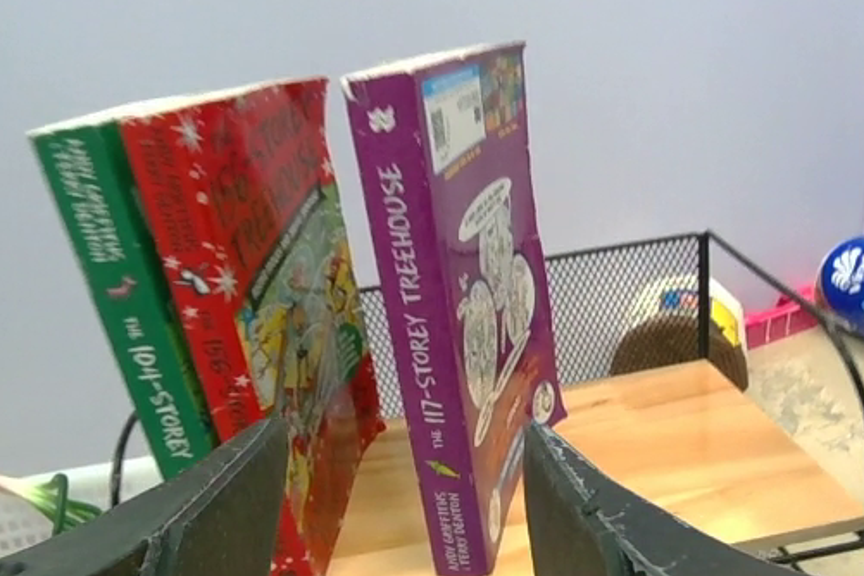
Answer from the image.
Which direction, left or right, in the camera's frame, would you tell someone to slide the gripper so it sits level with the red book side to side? Left.
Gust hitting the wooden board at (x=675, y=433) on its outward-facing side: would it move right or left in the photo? Left.
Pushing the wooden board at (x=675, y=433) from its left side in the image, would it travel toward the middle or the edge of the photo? The edge.
